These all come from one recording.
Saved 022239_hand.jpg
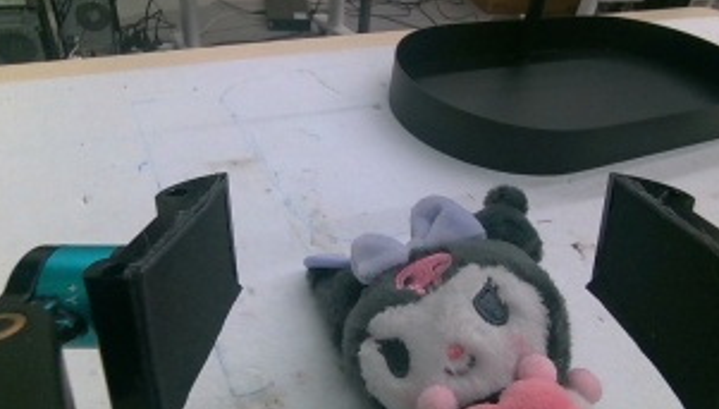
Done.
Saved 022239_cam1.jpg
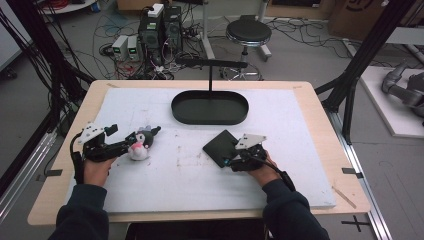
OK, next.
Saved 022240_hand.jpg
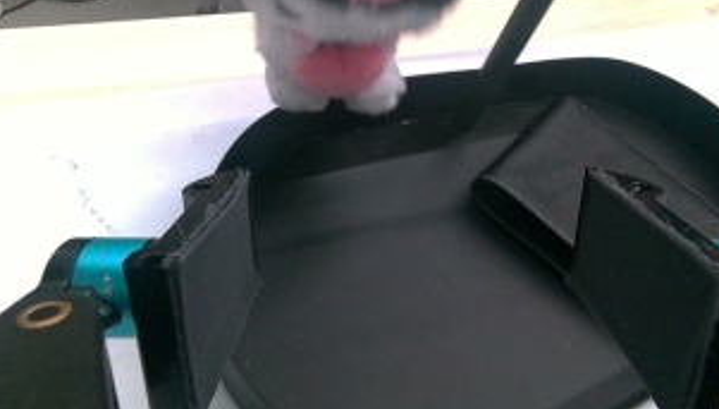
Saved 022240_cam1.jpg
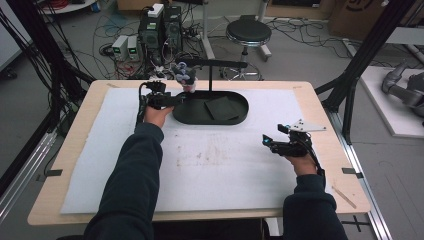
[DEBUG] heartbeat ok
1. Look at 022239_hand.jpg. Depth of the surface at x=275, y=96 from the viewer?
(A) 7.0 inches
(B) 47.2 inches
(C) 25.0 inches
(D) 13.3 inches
(D) 13.3 inches
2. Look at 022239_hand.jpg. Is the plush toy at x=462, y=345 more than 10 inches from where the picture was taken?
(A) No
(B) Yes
(A) No
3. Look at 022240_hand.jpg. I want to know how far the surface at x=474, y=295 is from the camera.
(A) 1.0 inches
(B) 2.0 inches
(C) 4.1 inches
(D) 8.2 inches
(D) 8.2 inches
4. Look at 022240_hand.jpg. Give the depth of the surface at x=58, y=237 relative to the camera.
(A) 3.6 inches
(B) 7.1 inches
(B) 7.1 inches
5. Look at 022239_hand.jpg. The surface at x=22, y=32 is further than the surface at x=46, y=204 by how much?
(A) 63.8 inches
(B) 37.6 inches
(B) 37.6 inches
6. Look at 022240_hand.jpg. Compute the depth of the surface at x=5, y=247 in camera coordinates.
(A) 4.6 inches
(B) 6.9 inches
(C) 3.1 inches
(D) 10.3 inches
(B) 6.9 inches
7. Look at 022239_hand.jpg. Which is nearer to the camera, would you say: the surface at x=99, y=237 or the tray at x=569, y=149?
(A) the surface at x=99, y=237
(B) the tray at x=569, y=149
(A) the surface at x=99, y=237
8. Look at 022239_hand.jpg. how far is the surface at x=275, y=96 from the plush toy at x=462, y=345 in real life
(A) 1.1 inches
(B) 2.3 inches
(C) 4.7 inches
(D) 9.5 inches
(D) 9.5 inches
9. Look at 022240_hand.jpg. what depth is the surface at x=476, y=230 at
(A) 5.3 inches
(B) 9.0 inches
(B) 9.0 inches
